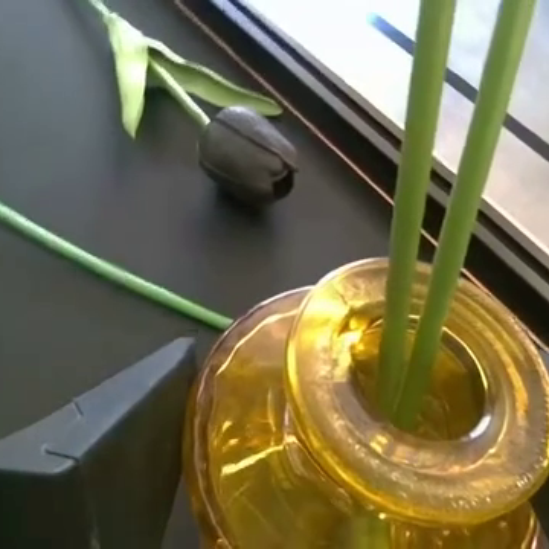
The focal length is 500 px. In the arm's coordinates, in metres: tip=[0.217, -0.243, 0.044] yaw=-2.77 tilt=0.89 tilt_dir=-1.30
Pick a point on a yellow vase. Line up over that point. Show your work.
Yellow vase: pixel (382, 462)
Spot straight below the gripper: (353, 357)
Gap right in the picture ~ -0.004 m
Gap up in the picture ~ -0.027 m
Picture right, in the arm's axes = (cos(yaw), sin(yaw)) = (cos(-2.77), sin(-2.77)) = (-0.932, -0.363)
Picture up, in the arm's axes = (-sin(yaw), cos(yaw)) = (0.363, -0.932)
Move = gap right * picture right + gap up * picture up = -0.004 * (-0.932, -0.363) + (-0.027) * (0.363, -0.932) = (-0.006, 0.027) m
Goal = tip + move = (0.217, -0.243) + (-0.006, 0.027) = (0.211, -0.216) m
Length of the move = sqrt((-0.006)**2 + 0.027**2) = 0.028 m
Lined up already (within 0.02 m)? 0.028 >= 0.02, so no
